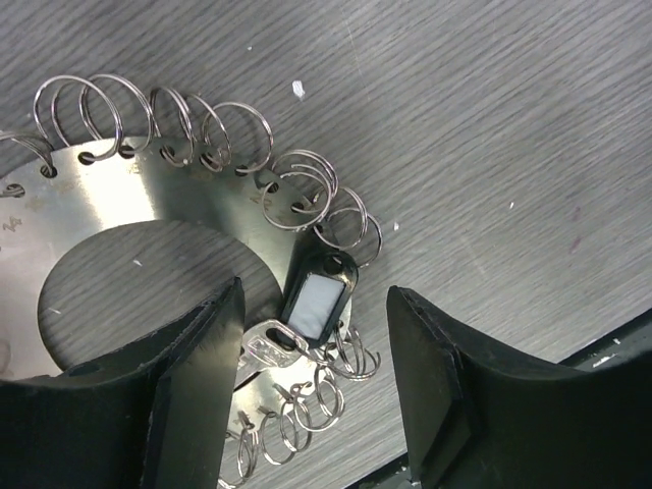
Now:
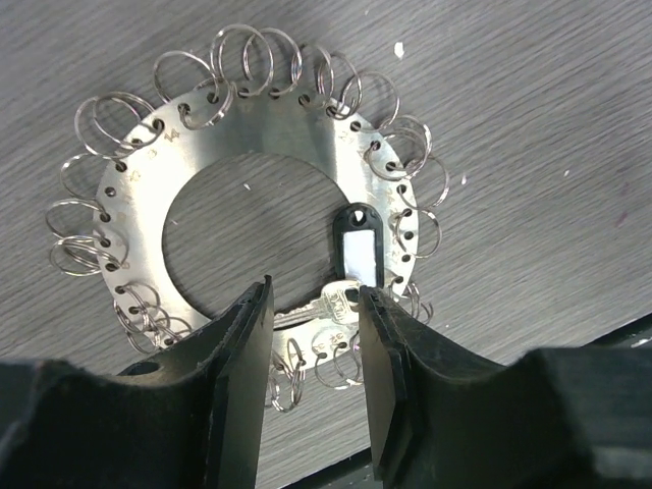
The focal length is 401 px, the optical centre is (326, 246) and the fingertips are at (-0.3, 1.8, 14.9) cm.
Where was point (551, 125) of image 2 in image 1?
[490, 156]
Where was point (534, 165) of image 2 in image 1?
[474, 201]
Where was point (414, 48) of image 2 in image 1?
[316, 85]
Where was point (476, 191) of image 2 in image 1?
[411, 235]
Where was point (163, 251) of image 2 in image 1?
[47, 344]
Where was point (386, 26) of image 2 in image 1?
[278, 63]
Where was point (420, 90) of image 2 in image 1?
[330, 133]
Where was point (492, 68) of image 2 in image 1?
[415, 100]
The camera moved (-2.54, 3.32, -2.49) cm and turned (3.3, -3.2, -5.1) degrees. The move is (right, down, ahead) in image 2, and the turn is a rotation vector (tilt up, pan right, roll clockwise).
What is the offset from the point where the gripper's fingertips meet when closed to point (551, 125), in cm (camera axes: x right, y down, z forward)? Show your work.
Match in image 1: (490, 156)
Lens distortion: small
Corrected for the turn = (490, 156) rotated by (-3.3, 3.2, 5.1) degrees = (521, 194)
Parallax in y = 194 − 125 = 69 px
Pixels from centre = 194 − 246 = -52 px
Depth = (focal length × move down − pixels from centre × move ahead) ÷ parallax = (401 × 3.32 − (-52) × (-2.49)) ÷ 69 = (1331.32 − 129.48) ÷ 69 = 1201.84 ÷ 69 = 17.4 cm
Right of the camera = (x − centre x) × depth ÷ focal length = (551 − 326) × 17.4 ÷ 401 = 9.8 cm
Down from the camera = (y − centre y) × depth ÷ focal length = (125 − 246) × 17.4 ÷ 401 = -5.3 cm
From the fingertips = (right, down, depth) − fingertips = (9.8, -5.3, 17.4) − (-0.3, 1.8, 14.9) = (10.1, -7.1, 2.5) cm
Between the fingers? no
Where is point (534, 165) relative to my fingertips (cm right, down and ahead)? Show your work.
Match in image 1: (474, 201)
Lens distortion: small
Corrected for the turn = (474, 201) rotated by (-3.3, 3.2, 5.1) degrees = (502, 238)
Parallax in y = 238 − 165 = 73 px
Pixels from centre = 238 − 246 = -8 px
Depth = (focal length × move down − pixels from centre × move ahead) ÷ parallax = (401 × 3.32 − (-8) × (-2.49)) ÷ 73 = (1331.32 − 19.92) ÷ 73 = 1311.4 ÷ 73 = 18.0 cm
Right of the camera = (x − centre x) × depth ÷ focal length = (534 − 326) × 18.0 ÷ 401 = 9.3 cm
Down from the camera = (y − centre y) × depth ÷ focal length = (165 − 246) × 18.0 ÷ 401 = -3.6 cm
From the fingertips = (right, down, depth) − fingertips = (9.3, -3.6, 18.0) − (-0.3, 1.8, 14.9) = (9.6, -5.4, 3.1) cm
Between the fingers? no
